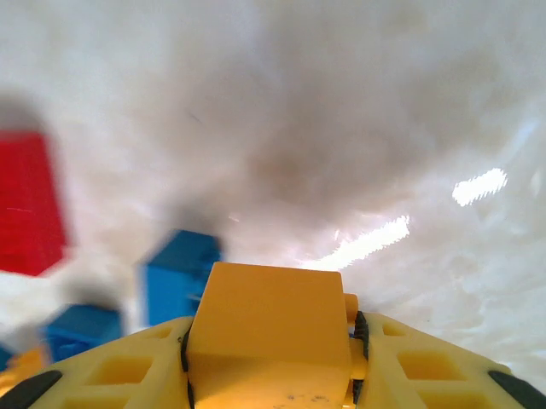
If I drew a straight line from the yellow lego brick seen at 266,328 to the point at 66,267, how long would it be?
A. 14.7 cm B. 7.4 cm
A. 14.7 cm
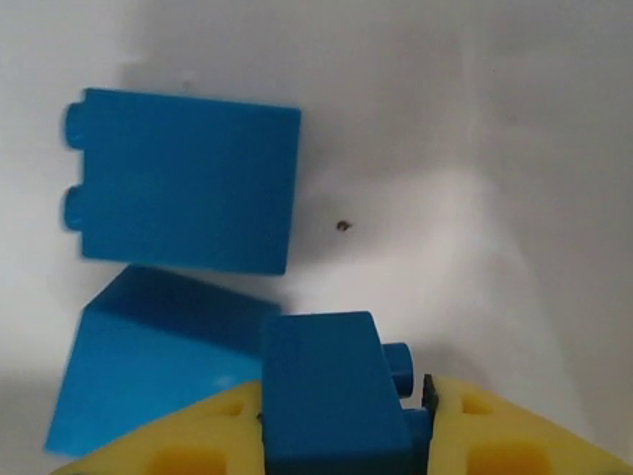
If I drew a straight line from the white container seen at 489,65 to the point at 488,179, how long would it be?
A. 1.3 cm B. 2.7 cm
B. 2.7 cm
